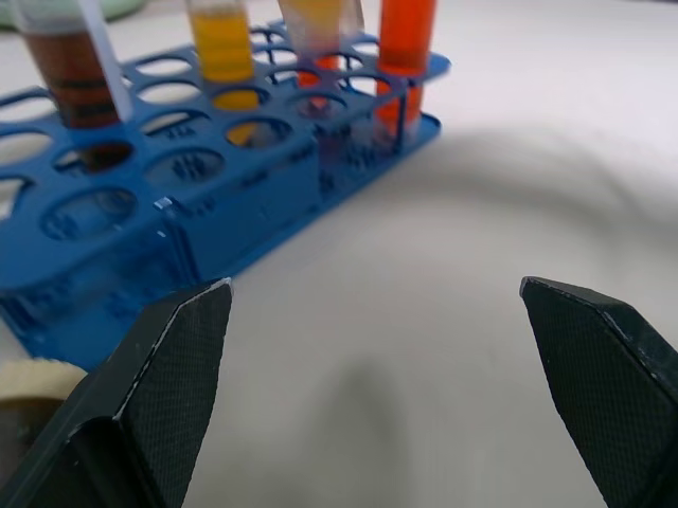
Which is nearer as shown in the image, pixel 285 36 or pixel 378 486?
pixel 378 486

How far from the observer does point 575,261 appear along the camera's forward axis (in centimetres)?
18.5

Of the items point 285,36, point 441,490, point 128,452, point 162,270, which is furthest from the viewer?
point 285,36

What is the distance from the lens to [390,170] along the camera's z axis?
0.784ft

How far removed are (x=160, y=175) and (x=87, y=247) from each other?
4.9 cm

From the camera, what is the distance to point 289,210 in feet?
0.609

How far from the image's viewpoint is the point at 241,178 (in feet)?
0.502

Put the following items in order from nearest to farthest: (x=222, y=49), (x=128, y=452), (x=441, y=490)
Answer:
1. (x=128, y=452)
2. (x=441, y=490)
3. (x=222, y=49)

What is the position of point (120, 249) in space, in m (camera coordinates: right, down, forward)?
(-0.068, -0.002, 0.130)

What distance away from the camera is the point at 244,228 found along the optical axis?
16.9cm

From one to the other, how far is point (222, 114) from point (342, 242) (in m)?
0.079

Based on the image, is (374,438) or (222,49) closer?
(374,438)

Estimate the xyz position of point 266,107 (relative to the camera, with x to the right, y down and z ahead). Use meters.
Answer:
(-0.034, -0.069, 0.195)

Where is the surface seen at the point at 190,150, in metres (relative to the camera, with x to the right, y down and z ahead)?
(-0.060, -0.042, 0.168)

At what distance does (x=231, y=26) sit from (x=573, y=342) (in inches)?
8.03

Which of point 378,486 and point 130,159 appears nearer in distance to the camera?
point 378,486

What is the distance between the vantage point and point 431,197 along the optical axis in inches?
8.70

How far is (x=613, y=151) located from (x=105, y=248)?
0.278 metres

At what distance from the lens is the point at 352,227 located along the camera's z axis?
0.202 m

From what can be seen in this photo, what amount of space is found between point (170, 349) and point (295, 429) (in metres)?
0.070

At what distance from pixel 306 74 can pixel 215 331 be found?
0.182 m

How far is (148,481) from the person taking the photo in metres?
0.061

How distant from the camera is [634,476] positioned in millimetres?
64
